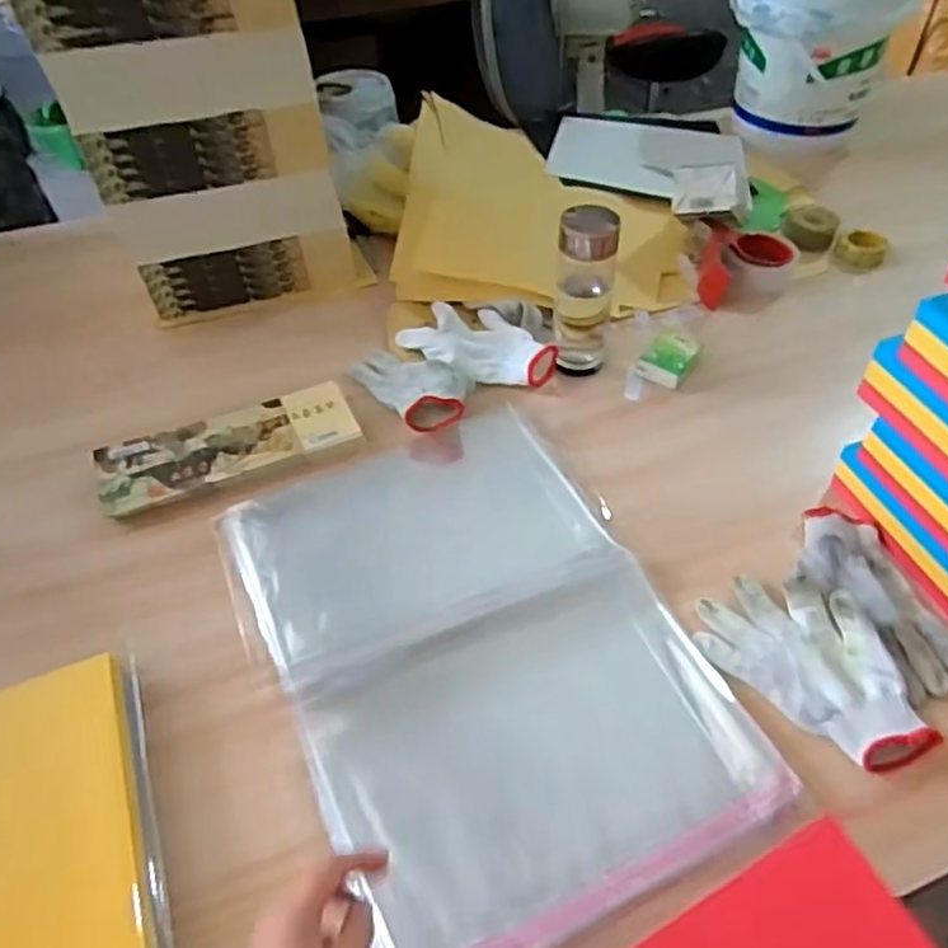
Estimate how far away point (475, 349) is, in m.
0.911
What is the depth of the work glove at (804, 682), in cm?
64.8
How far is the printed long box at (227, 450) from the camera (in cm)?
82.2
